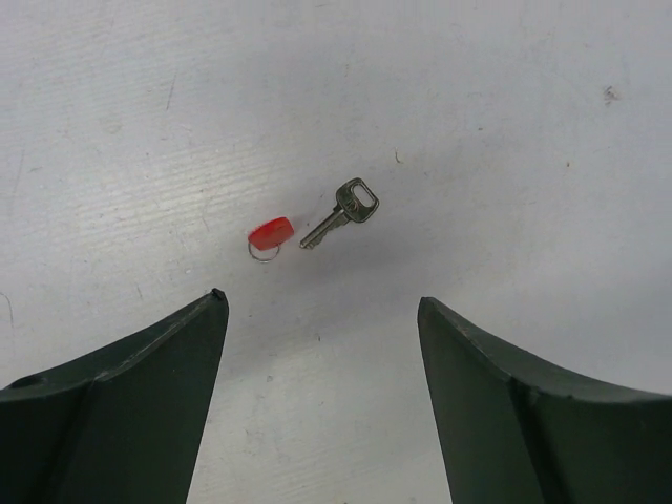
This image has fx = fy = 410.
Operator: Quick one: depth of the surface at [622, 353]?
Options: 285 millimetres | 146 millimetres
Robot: 285 millimetres
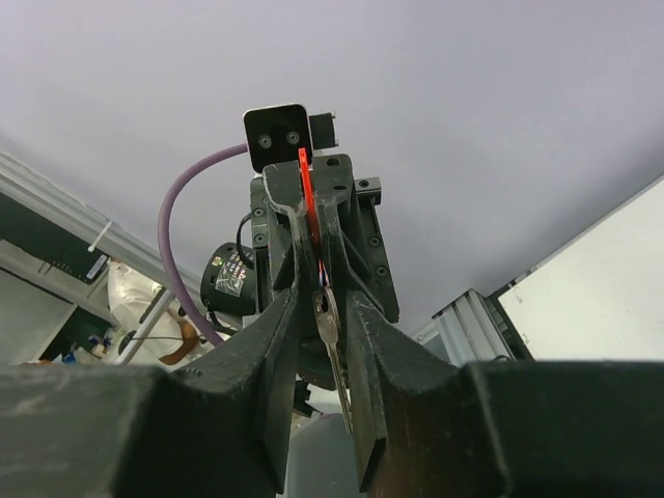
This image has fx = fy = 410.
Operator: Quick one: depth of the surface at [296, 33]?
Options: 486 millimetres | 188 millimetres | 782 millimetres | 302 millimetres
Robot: 486 millimetres
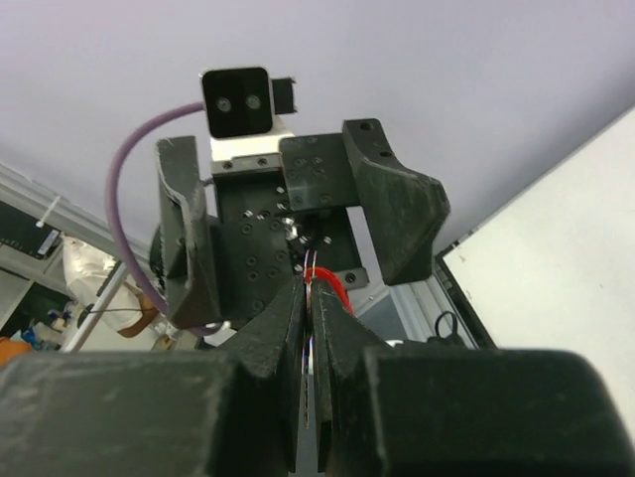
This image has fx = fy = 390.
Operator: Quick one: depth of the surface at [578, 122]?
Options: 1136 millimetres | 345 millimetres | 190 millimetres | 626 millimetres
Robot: 626 millimetres
